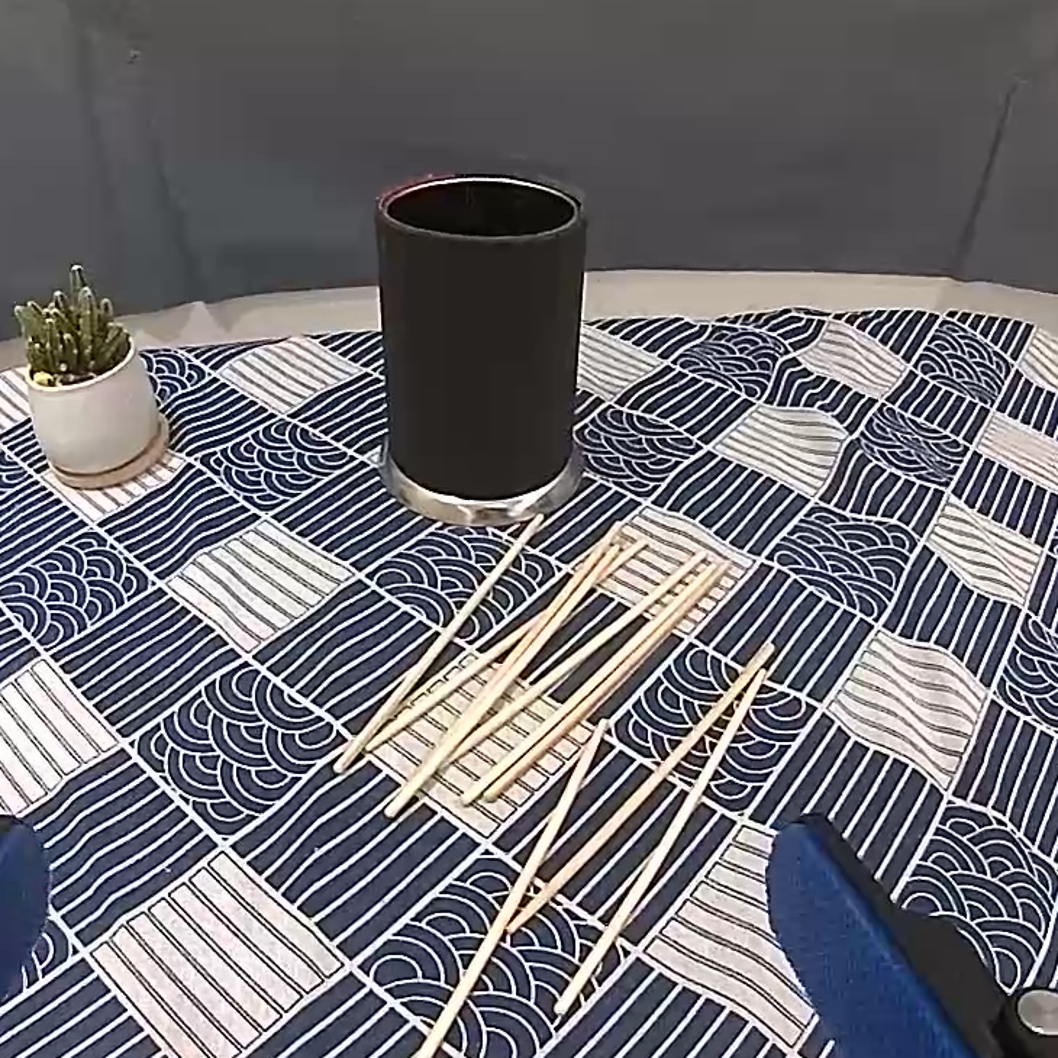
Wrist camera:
Query: If the robot grabbed at the view's centre and missed the white pot at (96, 423), which way should the next attempt move, right or left? Return JSON.
Result: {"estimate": "left"}
Query: To blur out the white pot at (96, 423) for privacy, which half of the image should I blur, left or right? Return JSON.
Result: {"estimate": "left"}
